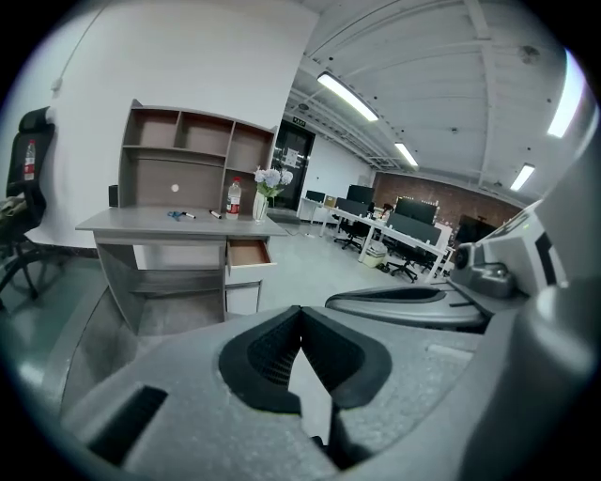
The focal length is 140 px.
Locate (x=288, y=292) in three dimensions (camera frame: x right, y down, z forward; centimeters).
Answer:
(-12.3, 54.7, 132.2)

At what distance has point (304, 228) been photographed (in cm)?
373.0

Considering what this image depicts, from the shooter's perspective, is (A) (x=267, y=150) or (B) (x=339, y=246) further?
(B) (x=339, y=246)

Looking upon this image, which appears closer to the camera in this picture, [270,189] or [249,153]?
[270,189]

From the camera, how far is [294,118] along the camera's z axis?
253.9 centimetres

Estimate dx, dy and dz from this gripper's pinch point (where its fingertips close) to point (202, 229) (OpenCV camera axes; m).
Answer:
(-0.423, -0.082, 0.413)

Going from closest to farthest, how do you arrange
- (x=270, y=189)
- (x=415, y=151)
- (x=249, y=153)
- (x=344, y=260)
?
1. (x=270, y=189)
2. (x=249, y=153)
3. (x=344, y=260)
4. (x=415, y=151)

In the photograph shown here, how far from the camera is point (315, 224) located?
4.550 meters

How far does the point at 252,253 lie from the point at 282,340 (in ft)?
2.181

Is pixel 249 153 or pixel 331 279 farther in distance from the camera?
pixel 331 279

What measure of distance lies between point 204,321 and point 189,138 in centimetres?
118.6

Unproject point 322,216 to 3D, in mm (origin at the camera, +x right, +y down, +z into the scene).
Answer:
(689, -657, 4549)

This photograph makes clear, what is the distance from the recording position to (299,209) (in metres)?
4.125

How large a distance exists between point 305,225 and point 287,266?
232.6cm

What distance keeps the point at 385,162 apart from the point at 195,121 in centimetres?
570.3

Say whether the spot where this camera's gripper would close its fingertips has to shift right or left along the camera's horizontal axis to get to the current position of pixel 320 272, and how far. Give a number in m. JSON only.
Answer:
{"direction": "right", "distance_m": 0.247}

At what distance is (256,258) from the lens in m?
0.684

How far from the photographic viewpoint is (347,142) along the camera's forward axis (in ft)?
12.310

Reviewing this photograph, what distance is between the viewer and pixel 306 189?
4.026 meters

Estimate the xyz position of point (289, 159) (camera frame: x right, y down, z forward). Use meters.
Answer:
(-0.318, -2.109, 3.564)

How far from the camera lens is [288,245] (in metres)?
2.428

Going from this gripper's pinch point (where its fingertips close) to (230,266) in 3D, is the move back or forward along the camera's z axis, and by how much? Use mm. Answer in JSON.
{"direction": "forward", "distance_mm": 423}

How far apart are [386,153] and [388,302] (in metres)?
5.053

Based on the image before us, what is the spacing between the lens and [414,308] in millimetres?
69

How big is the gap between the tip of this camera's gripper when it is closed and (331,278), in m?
1.756

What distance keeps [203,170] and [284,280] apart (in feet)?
4.067

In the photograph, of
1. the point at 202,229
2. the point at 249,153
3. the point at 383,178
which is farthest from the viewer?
the point at 383,178
